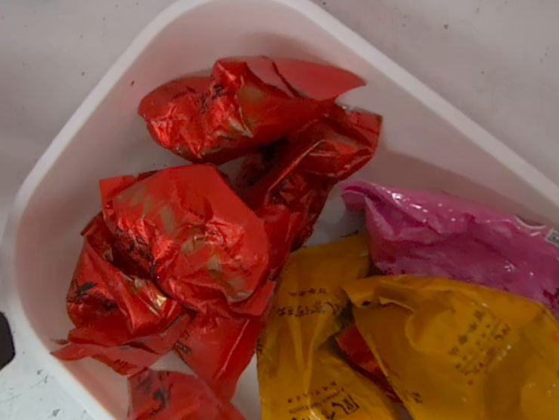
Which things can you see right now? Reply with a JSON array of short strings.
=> ["white plastic bin", "shiny red wrappers", "yellow-orange packets", "pink packet", "light-coloured surface"]
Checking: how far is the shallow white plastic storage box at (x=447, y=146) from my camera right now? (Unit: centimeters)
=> approximately 20.8 cm
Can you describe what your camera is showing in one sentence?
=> A white plastic bin with rounded corners sits on a pale surface, holding crumpled shiny red wrappers alongside yellow-orange and pink packets.
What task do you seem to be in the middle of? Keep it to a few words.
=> Possibly sorting or picking up wrapped packets
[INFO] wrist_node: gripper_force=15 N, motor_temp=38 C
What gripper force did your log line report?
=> The log line reported a gripper force of 15 N.
